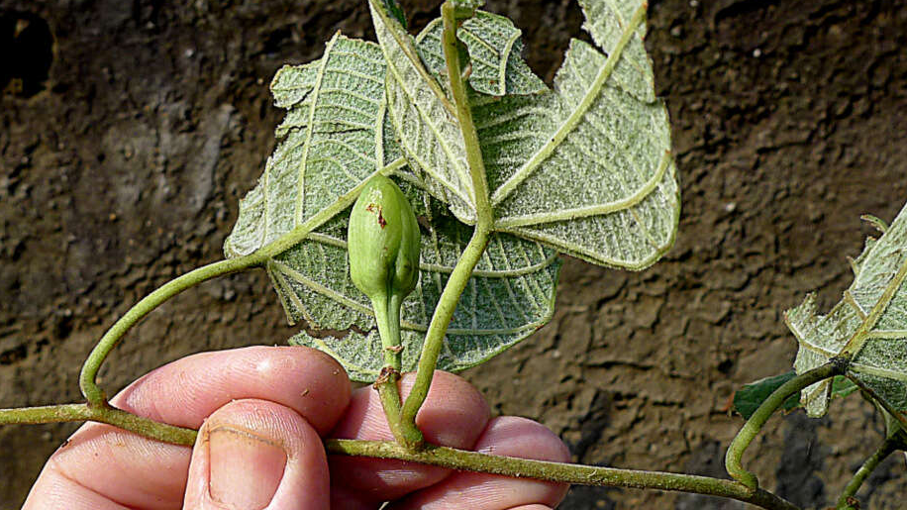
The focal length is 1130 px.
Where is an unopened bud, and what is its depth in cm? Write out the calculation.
Pixel: (384, 253)
Edges: (379, 176), (390, 348)
Apparent size = √((390 − 379)² + (348 − 176)²) = 172 px
Physical size ≈ 5.3 cm
Depth = focal length × physical size / apparent size = 1130 × 5.3 / 172 = 34.8 cm
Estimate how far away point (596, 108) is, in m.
0.339
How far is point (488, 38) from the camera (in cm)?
36.3
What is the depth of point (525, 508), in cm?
44.8
